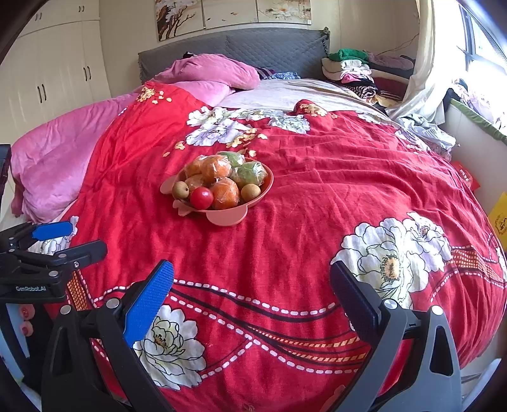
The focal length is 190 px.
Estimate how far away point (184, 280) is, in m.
0.18
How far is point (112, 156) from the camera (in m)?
0.36
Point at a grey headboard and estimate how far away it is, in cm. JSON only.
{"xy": [269, 48], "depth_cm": 146.8}
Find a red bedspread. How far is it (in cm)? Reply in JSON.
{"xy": [317, 196], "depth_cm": 23.4}
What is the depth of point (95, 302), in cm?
14.9
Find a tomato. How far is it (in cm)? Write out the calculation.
Location: (201, 197)
Opposite edges: (201, 186), (201, 209)
Size in the image = 209 - 186 = 23 px
Actual size ≈ 2.7 cm
Depth = focal length · actual size / size in the image = 190 · 2.7 / 23 = 22.3 cm
